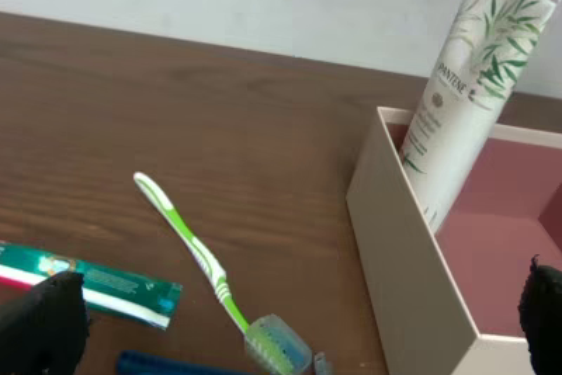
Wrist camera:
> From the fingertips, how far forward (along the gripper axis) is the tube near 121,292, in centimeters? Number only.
12
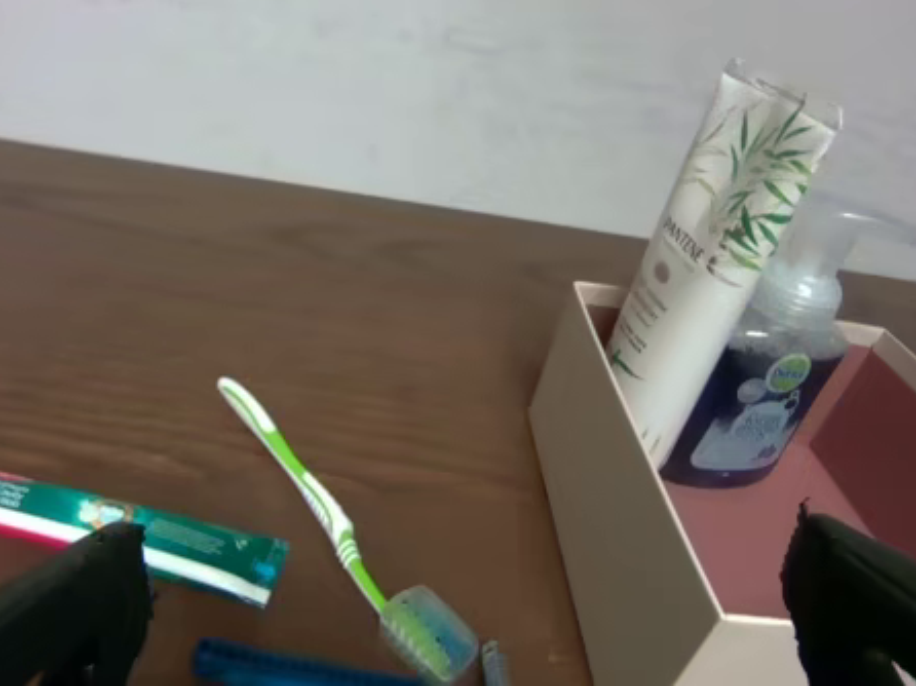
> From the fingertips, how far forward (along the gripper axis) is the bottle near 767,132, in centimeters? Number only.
19
